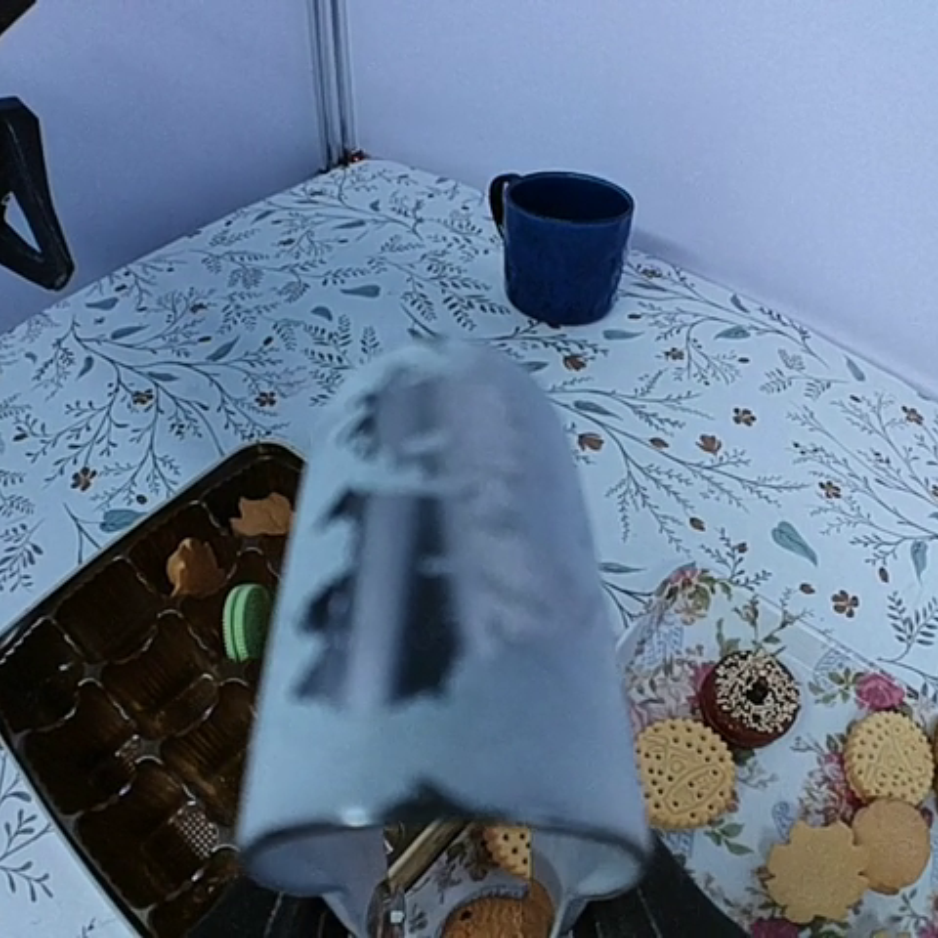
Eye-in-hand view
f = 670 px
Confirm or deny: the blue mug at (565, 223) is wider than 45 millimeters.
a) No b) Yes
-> b
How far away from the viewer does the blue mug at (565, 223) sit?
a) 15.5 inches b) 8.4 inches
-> a
